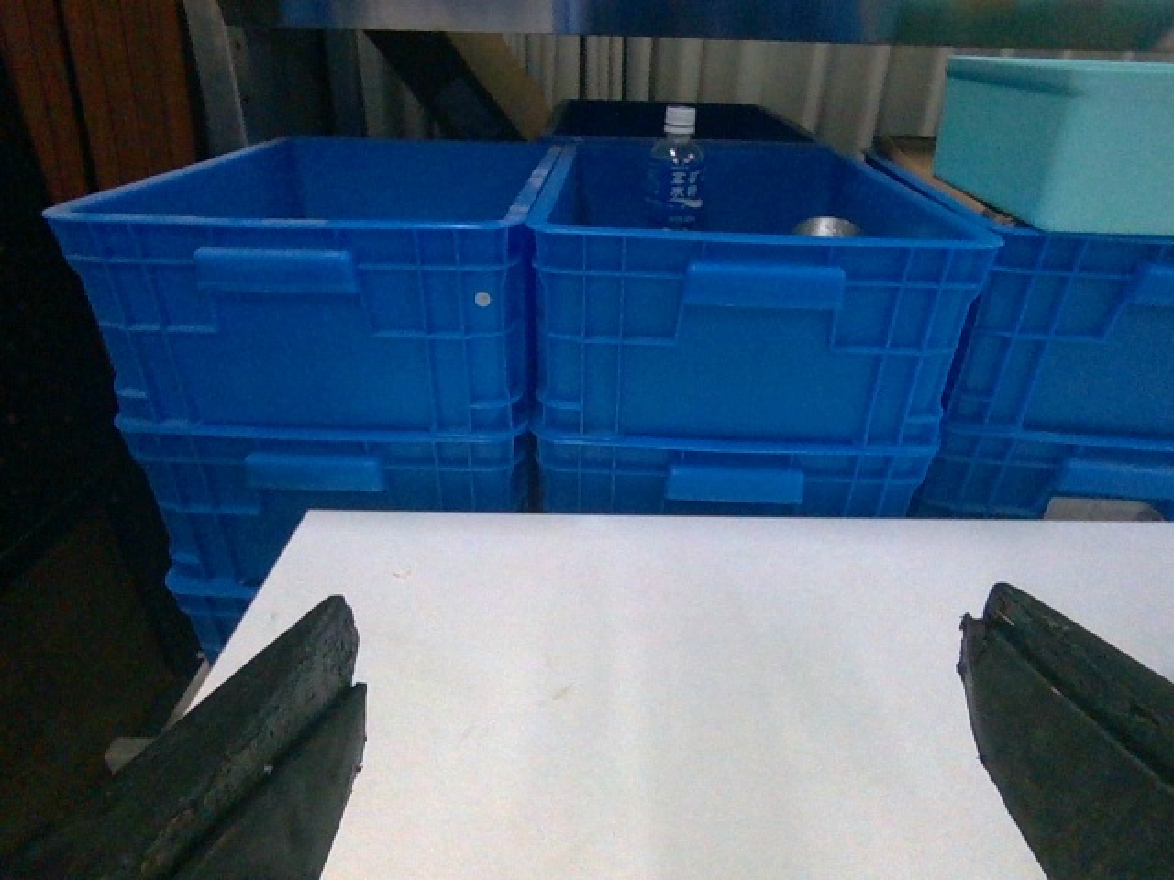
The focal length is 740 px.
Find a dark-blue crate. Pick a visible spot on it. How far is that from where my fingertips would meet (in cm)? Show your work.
Where the fingertips would meet: at (666, 623), depth ≈ 10.0 cm
Dark-blue crate: at (740, 329), depth ≈ 51.5 cm
Ahead = object depth - fingertip depth = 51.5 - 10.0 = 41.5 cm
Right of the fingertips ≈ 8.7 cm
Down from the fingertips ≈ -11.1 cm
Straight-line distance = √(ahead² + right² + down²) = √(41.5² + 8.7² + (-11.1)²) = 43.8 cm
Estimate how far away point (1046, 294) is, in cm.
54.0
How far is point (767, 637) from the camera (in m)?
0.463
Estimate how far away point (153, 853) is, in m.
0.067
